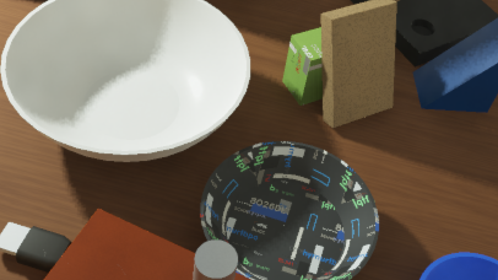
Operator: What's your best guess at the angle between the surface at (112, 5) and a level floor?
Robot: 61 degrees
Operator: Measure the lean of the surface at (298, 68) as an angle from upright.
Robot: 0 degrees
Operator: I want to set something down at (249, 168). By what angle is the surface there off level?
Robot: 54 degrees
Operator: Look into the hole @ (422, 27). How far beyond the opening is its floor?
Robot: 0.8 cm
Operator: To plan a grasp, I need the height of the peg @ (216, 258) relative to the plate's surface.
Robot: 6.1 cm
